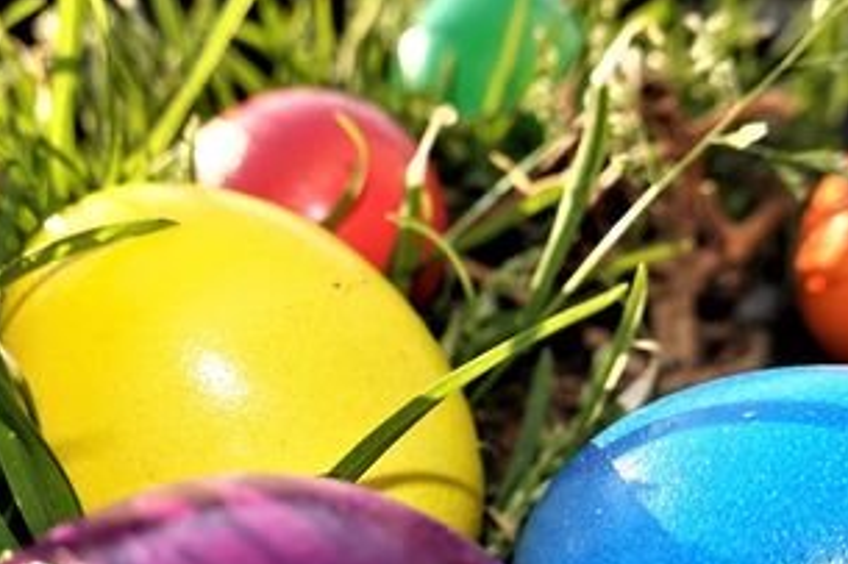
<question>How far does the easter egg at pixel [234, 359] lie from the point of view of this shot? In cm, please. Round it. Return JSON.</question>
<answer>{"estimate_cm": 27}</answer>
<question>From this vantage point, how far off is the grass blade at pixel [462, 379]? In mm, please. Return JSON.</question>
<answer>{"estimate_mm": 264}</answer>
